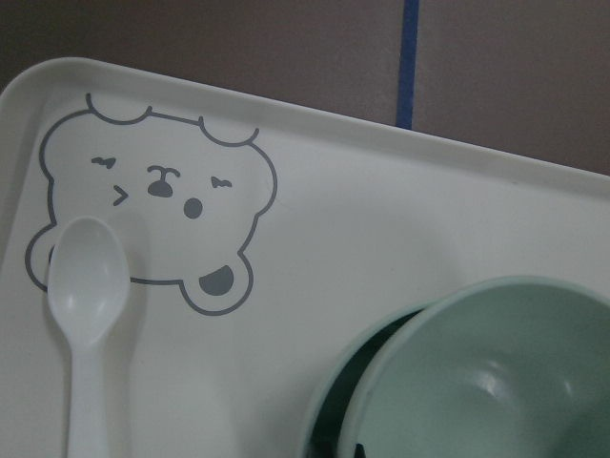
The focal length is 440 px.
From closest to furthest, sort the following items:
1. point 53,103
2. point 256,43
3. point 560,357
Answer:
1. point 560,357
2. point 53,103
3. point 256,43

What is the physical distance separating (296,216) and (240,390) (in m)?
0.090

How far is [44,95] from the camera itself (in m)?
0.212

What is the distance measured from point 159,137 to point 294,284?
0.330ft

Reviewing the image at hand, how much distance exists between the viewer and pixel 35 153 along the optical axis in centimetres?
20.9

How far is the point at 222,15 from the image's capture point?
24.4 centimetres

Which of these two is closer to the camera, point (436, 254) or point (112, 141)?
point (112, 141)

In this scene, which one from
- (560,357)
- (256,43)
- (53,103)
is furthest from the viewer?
(256,43)

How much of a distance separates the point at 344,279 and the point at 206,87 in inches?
4.77

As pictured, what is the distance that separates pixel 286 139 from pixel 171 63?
7.2 cm

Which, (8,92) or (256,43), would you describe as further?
(256,43)

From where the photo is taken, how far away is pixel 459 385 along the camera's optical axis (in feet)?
0.648

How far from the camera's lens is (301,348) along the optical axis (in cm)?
22.0

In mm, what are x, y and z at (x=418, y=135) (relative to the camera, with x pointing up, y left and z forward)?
(54, -64, 249)

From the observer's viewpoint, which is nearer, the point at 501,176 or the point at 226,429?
the point at 226,429

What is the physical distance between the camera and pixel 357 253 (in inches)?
9.28

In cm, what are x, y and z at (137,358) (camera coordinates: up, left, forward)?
(-5.8, 7.7, 20.2)

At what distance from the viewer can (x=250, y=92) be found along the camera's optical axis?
0.785ft

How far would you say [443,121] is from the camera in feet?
0.864

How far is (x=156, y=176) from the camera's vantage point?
0.219m

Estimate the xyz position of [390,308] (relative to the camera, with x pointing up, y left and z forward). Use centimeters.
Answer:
(-4.1, -4.5, 23.4)

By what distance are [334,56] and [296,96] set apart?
35 mm

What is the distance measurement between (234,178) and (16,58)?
0.394 feet
